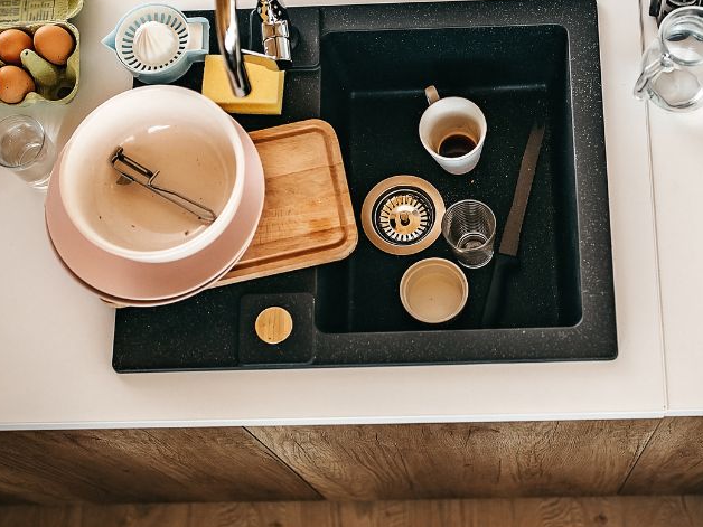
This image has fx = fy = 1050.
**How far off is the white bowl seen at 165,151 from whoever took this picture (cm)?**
118.4 centimetres.

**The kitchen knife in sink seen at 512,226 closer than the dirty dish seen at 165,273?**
No.

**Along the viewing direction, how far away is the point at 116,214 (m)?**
1.154 metres.

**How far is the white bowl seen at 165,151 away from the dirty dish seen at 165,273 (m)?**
0.150 metres.

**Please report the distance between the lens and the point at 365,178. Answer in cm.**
139.3 centimetres.

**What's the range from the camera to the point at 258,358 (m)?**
1.176 metres.

